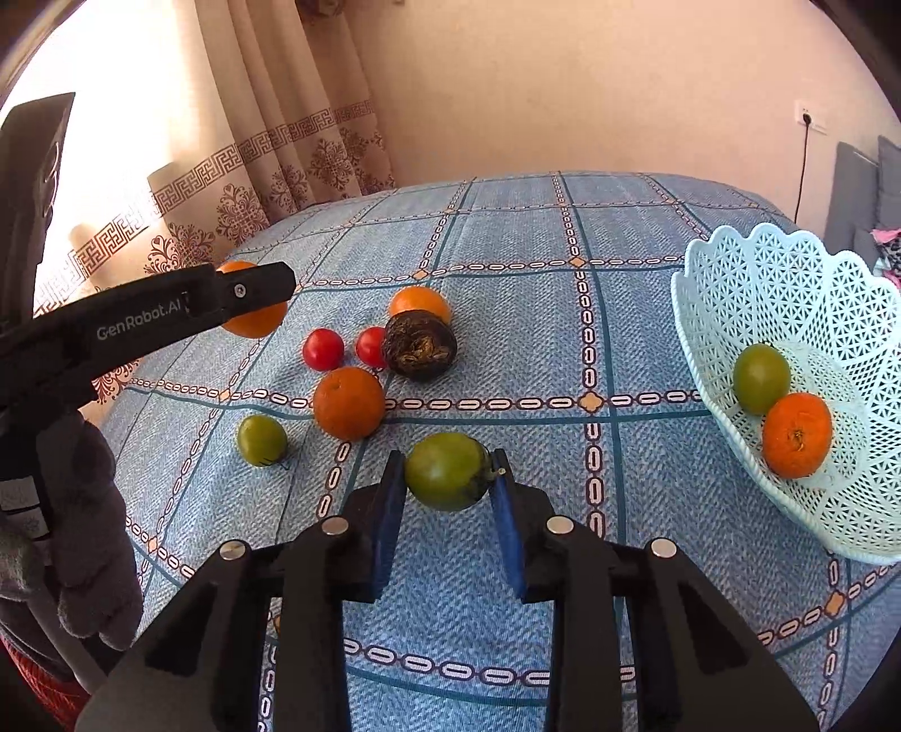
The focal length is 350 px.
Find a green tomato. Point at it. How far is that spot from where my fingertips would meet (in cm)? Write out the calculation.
Where the fingertips would meet: pixel (450, 467), depth ≈ 12.9 cm
Green tomato: pixel (449, 473), depth ≈ 10.5 cm
Ahead = object depth − fingertip depth = 10.5 − 12.9 = -2.4 cm
Right of the fingertips ≈ -0.1 cm
Down from the fingertips ≈ -0.5 cm
Straight-line distance = √(ahead² + right² + down²) = √((-2.4)² + (-0.1)² + (-0.5)²) = 2.5 cm
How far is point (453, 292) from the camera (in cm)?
25.4
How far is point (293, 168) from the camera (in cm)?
60.5
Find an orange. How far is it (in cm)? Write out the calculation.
Pixel: (348, 397)
Opposite edges: (348, 366), (348, 441)
Size in the image = 441 − 366 = 75 px
Actual size ≈ 3.9 cm
Depth = focal length × actual size ÷ size in the image = 350 × 3.9 ÷ 75 = 18.2 cm
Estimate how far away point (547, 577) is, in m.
0.064
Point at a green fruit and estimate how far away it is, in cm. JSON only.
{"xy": [261, 438], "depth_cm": 16.9}
